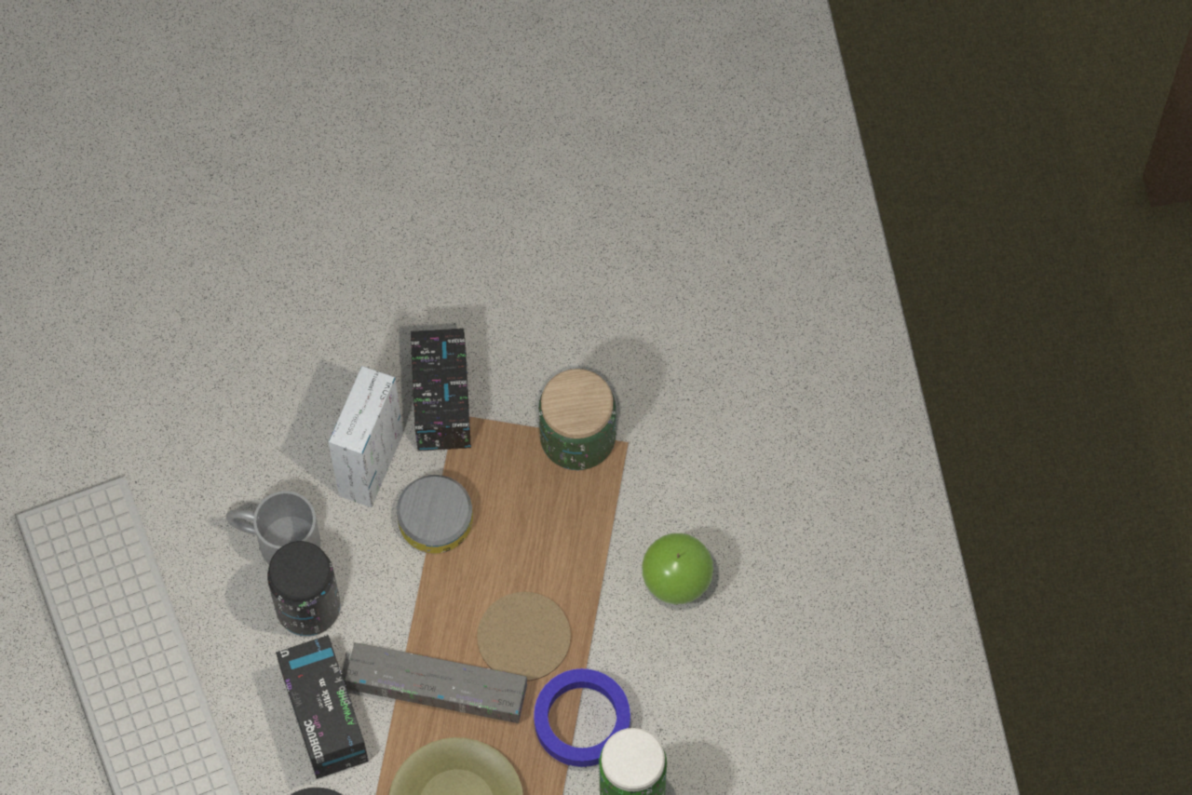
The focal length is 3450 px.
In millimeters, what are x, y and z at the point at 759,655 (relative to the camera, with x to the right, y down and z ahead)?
(182, 288, 3836)

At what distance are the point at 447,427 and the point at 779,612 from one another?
42.6 cm

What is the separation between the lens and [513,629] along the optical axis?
3842mm

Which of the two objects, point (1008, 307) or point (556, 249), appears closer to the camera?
point (556, 249)

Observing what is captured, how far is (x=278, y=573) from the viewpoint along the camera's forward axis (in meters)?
3.74

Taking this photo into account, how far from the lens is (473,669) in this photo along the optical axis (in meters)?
3.79

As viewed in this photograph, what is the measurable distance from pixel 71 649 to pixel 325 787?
32.5 cm

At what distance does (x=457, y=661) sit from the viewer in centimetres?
383.2

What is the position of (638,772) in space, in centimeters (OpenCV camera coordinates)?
(4.5, 39.8, 365.8)

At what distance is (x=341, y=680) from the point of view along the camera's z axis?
12.293 feet

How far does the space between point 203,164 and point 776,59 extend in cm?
69.4

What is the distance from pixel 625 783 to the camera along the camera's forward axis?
11.986 ft

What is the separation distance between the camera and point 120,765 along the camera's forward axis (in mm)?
3772

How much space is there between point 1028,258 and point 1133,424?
288 mm

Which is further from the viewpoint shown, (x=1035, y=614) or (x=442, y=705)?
(x=1035, y=614)

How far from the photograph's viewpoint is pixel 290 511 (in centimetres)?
388.2

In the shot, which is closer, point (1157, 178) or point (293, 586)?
point (293, 586)
